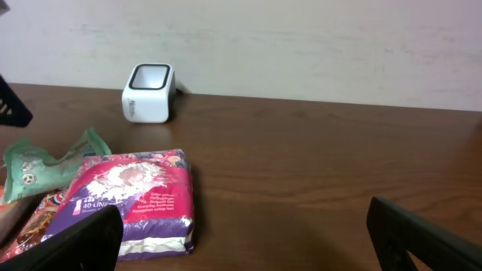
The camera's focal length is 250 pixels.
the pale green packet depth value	28 centimeters
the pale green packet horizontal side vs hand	Left
